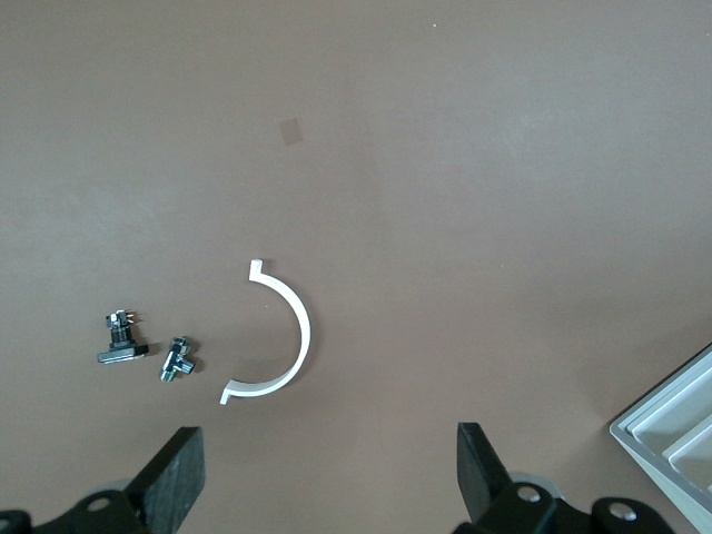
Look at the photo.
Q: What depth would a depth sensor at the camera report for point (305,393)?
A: Roughly 573mm.
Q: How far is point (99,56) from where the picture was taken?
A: Roughly 532mm.
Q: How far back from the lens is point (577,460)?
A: Roughly 571mm.
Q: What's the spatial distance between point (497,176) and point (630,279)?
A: Roughly 215mm.
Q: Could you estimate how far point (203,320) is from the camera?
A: Roughly 566mm.
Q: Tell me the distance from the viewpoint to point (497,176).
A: Roughly 534mm.
